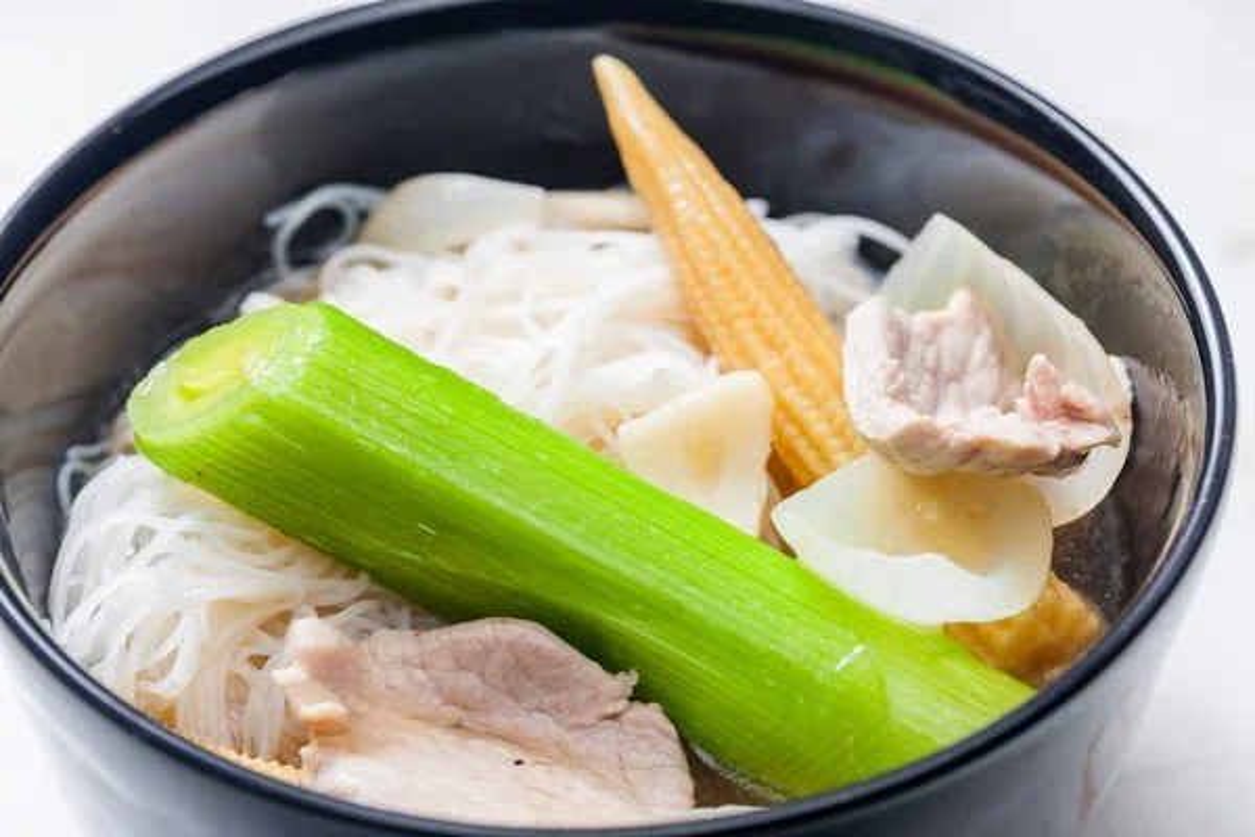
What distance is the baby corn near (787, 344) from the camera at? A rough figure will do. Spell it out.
thirty-one centimetres

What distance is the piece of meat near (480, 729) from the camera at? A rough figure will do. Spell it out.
twenty-eight centimetres

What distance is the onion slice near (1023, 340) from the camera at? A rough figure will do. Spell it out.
thirty-one centimetres

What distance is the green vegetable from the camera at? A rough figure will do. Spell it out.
twenty-eight centimetres

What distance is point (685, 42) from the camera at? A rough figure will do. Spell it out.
thirty-four centimetres

